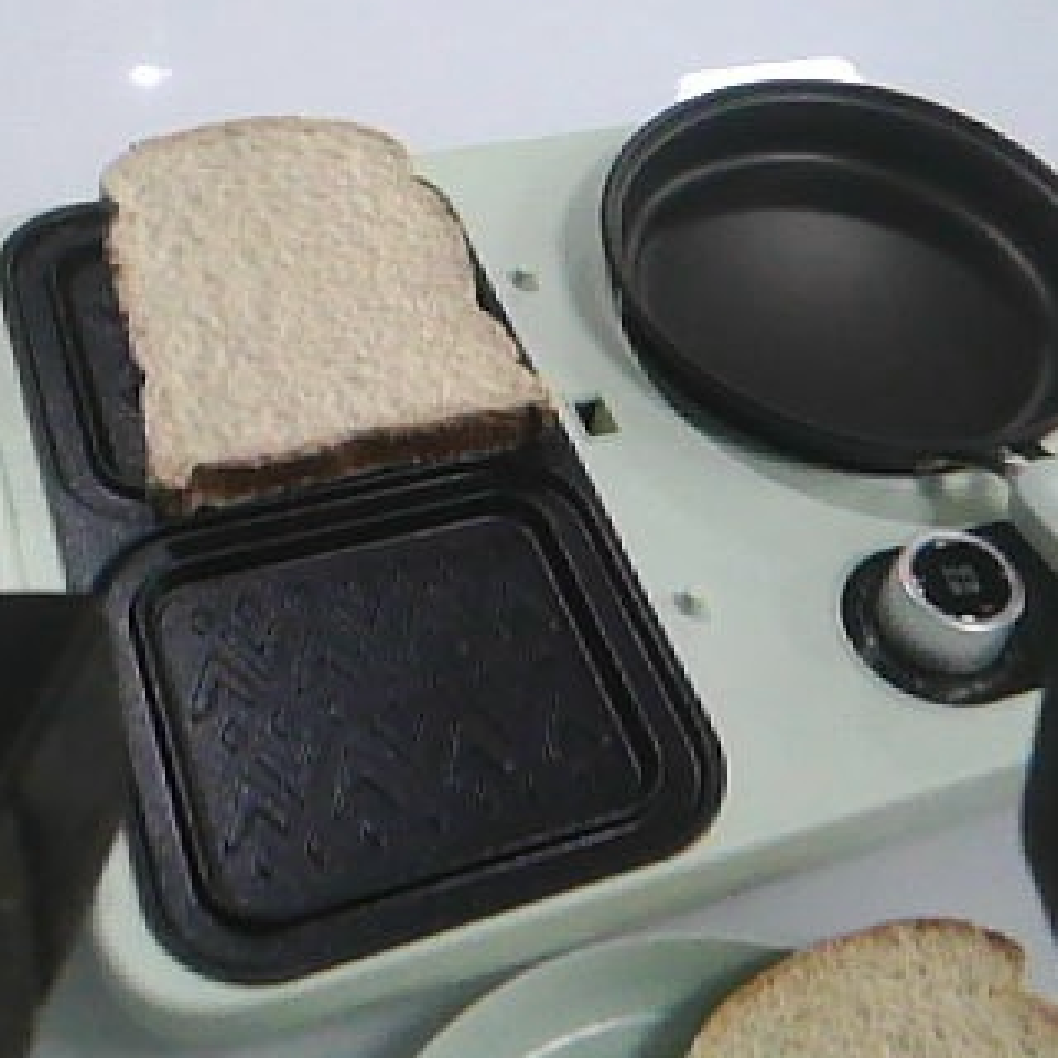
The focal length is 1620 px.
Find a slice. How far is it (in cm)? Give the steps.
Pixel: (315, 342)
Opposite edges: (129, 332), (469, 265)
Size in pixels = √((469 − 129)² + (332 − 265)²) = 347 px
Real size ≈ 9.7 cm
Distance from the camera = focal length × real size / size in pixels = 1620 × 9.7 / 347 = 45.3 cm
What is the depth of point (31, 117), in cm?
60.0
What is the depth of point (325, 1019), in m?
0.358
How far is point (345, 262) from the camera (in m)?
0.464
